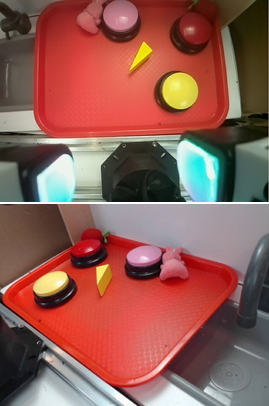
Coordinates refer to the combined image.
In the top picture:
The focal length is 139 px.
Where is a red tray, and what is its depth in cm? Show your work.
Position in the image: (84, 96)
Edge pixels: (34, 68), (224, 68)
Apparent size = 224 - 34 = 190 px
True size ≈ 41.1 cm
Depth = focal length * true size / apparent size = 139 * 41.1 / 190 = 30.1 cm
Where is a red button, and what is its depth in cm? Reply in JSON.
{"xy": [195, 29], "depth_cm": 27.2}
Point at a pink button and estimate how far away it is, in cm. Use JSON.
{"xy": [120, 18], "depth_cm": 27.2}
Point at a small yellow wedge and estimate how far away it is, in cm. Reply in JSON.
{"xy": [140, 56], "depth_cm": 26.9}
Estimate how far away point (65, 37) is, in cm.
30.1
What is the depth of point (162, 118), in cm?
29.5
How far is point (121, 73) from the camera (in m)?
0.298
